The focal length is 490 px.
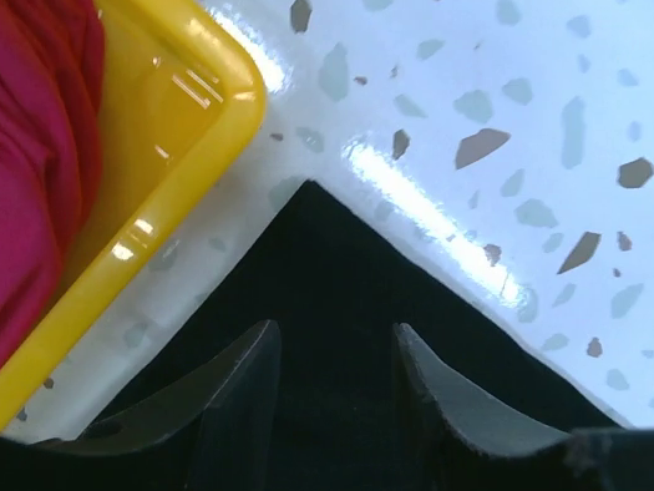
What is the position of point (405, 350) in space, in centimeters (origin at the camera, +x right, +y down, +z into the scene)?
(1.9, 2.6, 11.8)

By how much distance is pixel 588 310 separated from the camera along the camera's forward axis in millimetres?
233

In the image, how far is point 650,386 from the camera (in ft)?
0.803

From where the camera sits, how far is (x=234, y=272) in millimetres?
214

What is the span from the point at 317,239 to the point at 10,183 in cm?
11.1

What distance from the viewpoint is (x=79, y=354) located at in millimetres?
216

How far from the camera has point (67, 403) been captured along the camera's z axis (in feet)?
0.722

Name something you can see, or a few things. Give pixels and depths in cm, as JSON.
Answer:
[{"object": "yellow tray", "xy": [167, 198], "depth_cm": 14.5}, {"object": "magenta-pink t-shirt", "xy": [16, 137], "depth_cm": 14.4}]

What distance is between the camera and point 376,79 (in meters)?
0.203

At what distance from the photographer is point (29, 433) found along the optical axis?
222mm

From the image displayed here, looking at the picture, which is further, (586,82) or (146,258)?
(586,82)

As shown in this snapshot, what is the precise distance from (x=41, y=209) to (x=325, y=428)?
151mm

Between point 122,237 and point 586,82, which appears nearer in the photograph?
point 122,237

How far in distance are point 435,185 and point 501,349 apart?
0.282ft

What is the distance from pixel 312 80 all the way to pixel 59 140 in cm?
9.6

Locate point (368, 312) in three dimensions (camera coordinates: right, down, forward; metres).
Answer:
(0.019, 0.030, 0.219)

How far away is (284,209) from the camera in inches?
8.25

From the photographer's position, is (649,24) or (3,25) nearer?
(3,25)
